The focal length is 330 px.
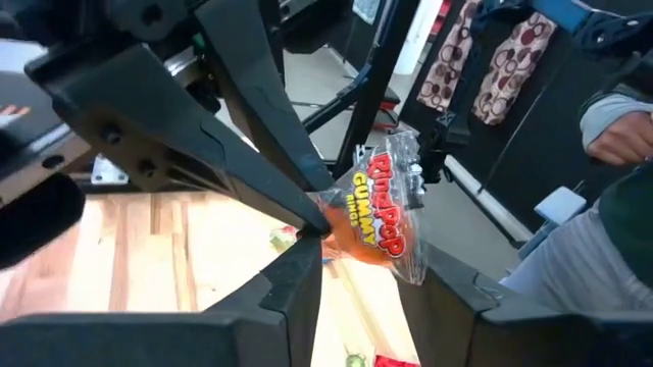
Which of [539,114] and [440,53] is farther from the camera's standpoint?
[440,53]

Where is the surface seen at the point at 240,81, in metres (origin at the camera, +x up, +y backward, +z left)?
(0.033, -0.103, 0.028)

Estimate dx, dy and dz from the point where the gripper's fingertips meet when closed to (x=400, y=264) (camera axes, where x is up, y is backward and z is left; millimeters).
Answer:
(-2, 22, -9)

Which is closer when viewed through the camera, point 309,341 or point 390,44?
point 309,341

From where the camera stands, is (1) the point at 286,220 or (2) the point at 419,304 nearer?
(2) the point at 419,304

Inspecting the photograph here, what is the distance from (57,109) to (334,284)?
0.461 metres

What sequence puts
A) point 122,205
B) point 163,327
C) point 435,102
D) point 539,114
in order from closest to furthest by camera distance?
point 163,327
point 122,205
point 539,114
point 435,102

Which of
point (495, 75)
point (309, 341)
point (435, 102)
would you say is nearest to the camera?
point (309, 341)

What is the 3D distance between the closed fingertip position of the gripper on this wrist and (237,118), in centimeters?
6.5

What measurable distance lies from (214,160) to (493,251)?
87.97 inches

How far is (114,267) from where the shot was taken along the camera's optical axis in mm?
432

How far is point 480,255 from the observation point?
1.965m

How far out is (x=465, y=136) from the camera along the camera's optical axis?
73.3 centimetres

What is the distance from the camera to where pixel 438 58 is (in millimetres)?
2292

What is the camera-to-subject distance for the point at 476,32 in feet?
2.053

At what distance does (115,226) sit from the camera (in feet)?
1.574

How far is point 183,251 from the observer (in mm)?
480

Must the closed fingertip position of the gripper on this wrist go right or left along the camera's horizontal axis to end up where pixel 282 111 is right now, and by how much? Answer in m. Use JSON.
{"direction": "left", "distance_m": 0.025}

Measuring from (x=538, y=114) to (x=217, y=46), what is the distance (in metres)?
2.344

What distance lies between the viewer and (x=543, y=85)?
197.2cm

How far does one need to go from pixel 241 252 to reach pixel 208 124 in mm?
437

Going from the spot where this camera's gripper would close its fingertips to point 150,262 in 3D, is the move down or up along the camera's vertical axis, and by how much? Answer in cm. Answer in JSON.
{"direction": "down", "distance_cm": 8.5}

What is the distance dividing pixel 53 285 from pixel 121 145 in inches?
16.44

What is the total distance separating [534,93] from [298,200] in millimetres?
2382

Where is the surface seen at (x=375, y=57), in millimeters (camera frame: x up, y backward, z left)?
(215, -548, -77)

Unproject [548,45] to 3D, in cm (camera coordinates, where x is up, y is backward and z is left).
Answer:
(83.9, -194.0, -129.9)

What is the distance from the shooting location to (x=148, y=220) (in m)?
0.506
